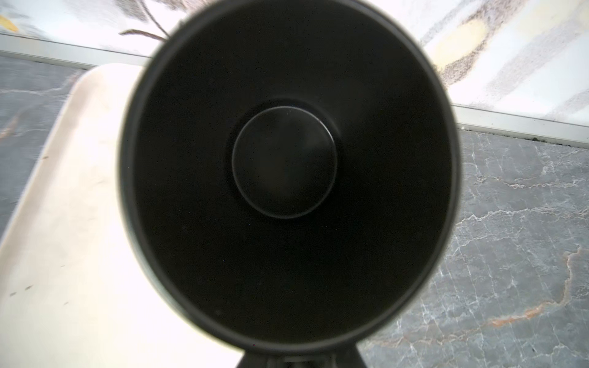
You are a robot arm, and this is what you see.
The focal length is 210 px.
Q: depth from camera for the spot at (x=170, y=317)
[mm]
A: 167 mm
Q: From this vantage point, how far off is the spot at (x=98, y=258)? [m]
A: 0.174 m
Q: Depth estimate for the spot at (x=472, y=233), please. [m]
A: 0.202 m
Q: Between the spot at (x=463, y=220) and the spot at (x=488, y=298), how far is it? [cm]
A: 6.6 cm
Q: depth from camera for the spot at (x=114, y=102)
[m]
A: 0.210 m
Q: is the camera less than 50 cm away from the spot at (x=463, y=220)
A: Yes
